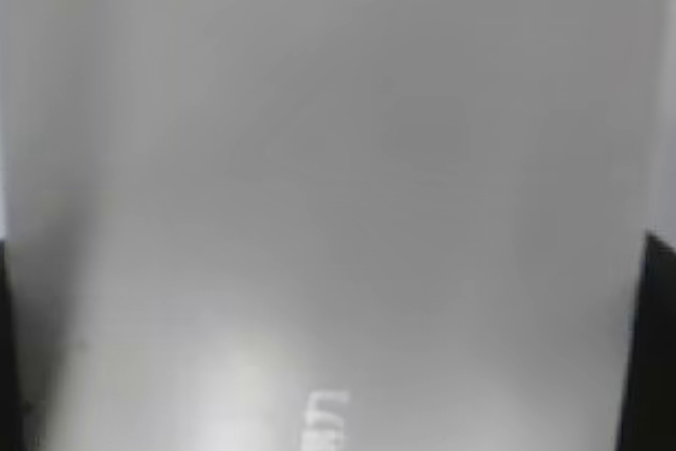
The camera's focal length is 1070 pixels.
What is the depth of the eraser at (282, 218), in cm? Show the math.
Physical size ≈ 5.9 cm
Endpoints: (7, 218), (644, 218)
Size in the image = 644 − 7 = 637 px
Depth = focal length × physical size / size in the image = 1070 × 5.9 / 637 = 9.9 cm
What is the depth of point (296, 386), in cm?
10.3
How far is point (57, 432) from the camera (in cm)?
10.5
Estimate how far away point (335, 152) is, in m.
0.10
